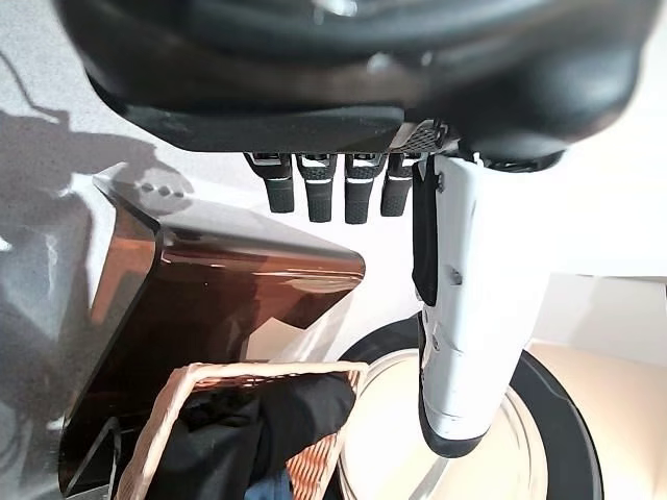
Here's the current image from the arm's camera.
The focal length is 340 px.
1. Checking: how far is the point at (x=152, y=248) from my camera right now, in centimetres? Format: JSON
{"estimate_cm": 27.2}
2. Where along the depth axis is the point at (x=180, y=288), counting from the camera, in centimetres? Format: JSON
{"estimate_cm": 30.7}
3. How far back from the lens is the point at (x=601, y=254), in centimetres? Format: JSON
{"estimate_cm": 146.6}
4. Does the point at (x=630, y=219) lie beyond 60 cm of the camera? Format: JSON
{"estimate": true}
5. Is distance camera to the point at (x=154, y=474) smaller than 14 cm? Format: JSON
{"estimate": false}
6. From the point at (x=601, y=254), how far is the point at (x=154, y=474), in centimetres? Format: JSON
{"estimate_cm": 177.2}
